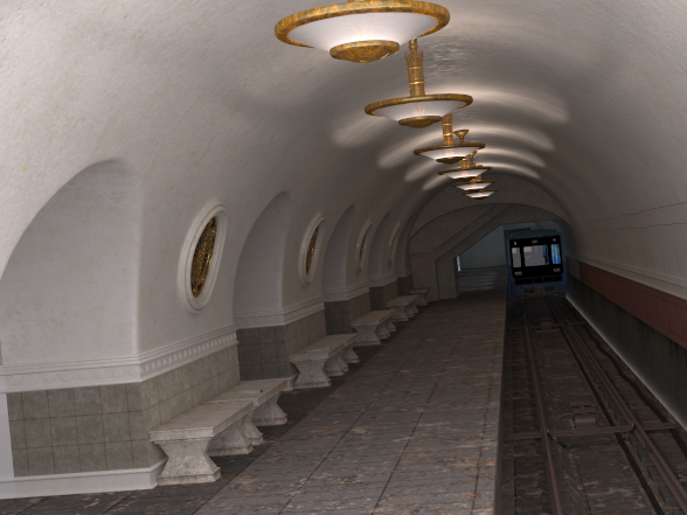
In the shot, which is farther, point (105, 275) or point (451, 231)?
point (451, 231)

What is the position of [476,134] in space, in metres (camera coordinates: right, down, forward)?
(2.58, -2.39, 20.07)

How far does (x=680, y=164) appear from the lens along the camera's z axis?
34.2 ft

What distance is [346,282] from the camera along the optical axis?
21.4 meters

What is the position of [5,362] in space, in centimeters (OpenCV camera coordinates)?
(-311, 97, 972)

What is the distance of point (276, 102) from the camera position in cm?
1046

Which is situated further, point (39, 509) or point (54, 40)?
point (39, 509)

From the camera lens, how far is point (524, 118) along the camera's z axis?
16.2 m

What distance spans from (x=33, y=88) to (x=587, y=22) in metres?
4.34

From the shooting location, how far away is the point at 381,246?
89.1 feet

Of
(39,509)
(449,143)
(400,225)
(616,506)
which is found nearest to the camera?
(39,509)

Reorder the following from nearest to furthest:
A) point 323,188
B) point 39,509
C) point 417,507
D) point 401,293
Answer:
1. point 417,507
2. point 39,509
3. point 323,188
4. point 401,293

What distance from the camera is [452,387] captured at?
46.2 feet

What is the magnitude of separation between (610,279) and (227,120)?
15208mm

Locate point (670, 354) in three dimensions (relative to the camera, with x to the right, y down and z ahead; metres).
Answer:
(4.97, 1.48, 15.53)

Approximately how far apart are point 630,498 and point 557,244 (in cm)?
2722

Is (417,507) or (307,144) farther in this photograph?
(307,144)

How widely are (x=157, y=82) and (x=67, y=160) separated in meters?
0.94

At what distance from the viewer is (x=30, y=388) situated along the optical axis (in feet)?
31.7

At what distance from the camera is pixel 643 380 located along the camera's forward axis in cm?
1935

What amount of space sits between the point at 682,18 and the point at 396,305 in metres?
20.9

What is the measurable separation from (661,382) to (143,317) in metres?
10.1

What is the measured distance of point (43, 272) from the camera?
9506 millimetres
